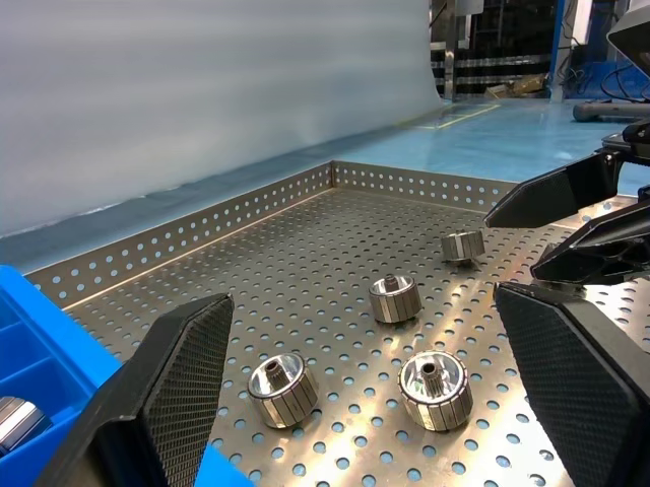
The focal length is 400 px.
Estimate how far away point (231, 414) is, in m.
0.232
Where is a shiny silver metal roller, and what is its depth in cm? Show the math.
Location: (396, 301)
Edges: (371, 304), (418, 292)
Span in the image = sqrt((418 - 371)^2 + (304 - 292)^2) = 49 px
True span: about 3.7 cm
Depth = focal length * true span / span in the image = 400 * 3.7 / 49 = 30.2 cm
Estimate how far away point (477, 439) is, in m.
0.203
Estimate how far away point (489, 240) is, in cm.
40.1
